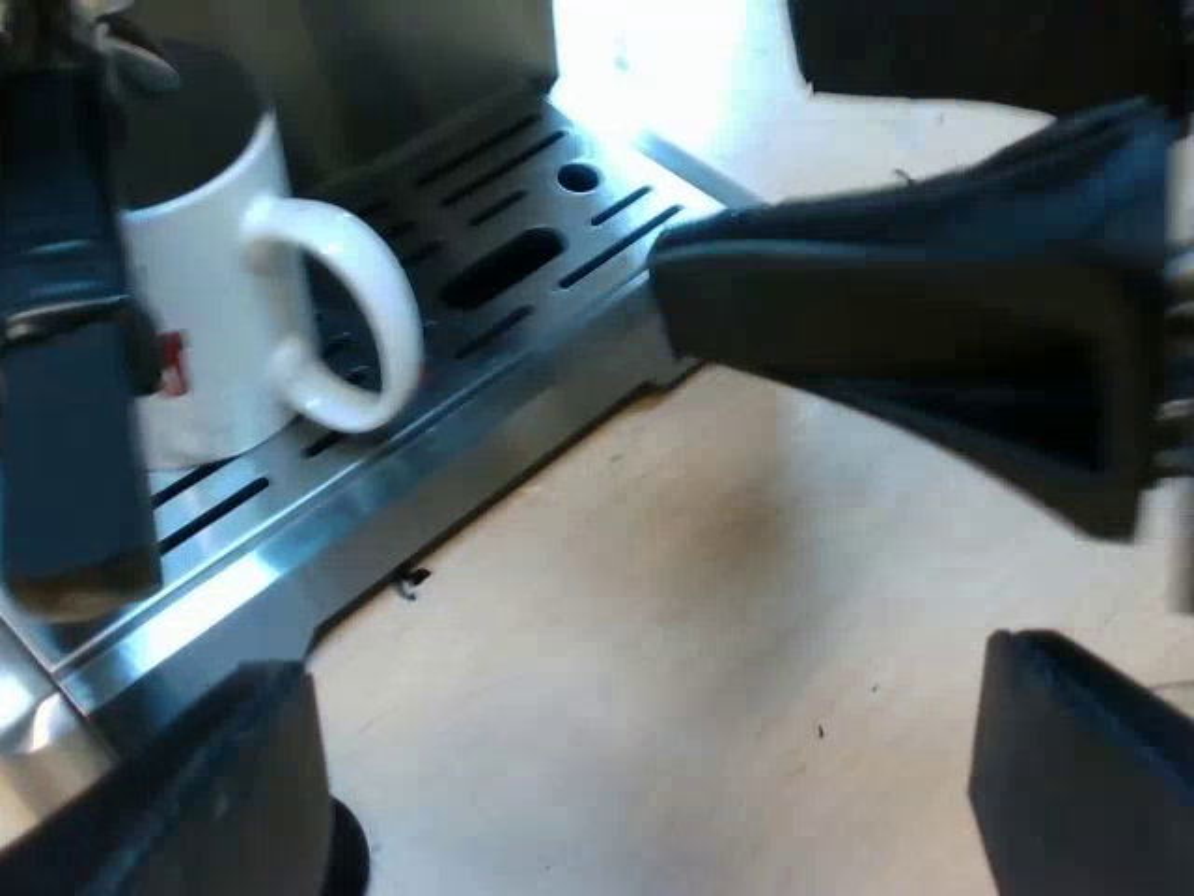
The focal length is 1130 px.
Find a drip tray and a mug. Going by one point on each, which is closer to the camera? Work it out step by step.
Drip tray: pixel (519, 224), depth: about 42.3 cm
Mug: pixel (213, 224), depth: about 28.6 cm
Depths: 28.6 < 42.3
Answer: mug
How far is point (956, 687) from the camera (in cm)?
37.9
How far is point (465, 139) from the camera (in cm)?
45.2
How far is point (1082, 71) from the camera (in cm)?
19.4
